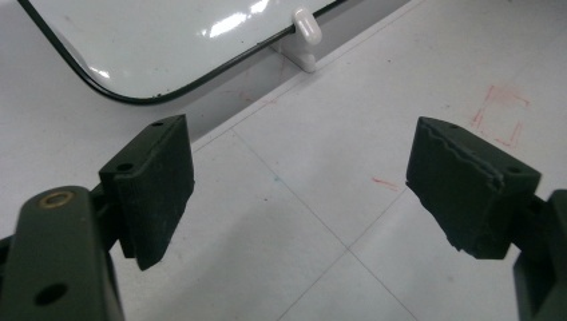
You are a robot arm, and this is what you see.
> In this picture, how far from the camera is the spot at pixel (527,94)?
191 mm
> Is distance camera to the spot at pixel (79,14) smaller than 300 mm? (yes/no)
yes
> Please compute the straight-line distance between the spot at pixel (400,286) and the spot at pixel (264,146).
98 mm
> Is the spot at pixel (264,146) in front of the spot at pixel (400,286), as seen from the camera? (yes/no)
no
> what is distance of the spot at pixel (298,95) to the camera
184 mm
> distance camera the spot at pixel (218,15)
151 mm
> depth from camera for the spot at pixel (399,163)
163 mm
